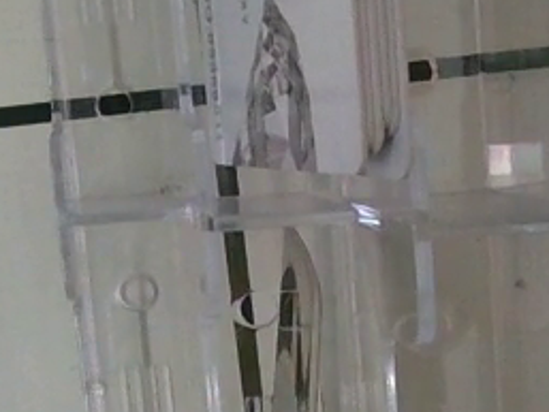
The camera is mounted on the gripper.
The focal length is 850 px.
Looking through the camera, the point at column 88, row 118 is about 0.162 metres away.
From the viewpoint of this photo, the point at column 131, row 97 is 0.162 metres away.
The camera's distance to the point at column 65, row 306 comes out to 0.167 metres.
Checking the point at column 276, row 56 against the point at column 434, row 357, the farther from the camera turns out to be the point at column 434, row 357.
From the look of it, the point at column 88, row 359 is 0.168 metres from the camera.
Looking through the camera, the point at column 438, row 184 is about 0.165 metres away.
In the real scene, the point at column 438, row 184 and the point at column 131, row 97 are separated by 0.062 metres, point to point.
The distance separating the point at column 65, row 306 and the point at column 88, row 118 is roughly 0.037 metres.
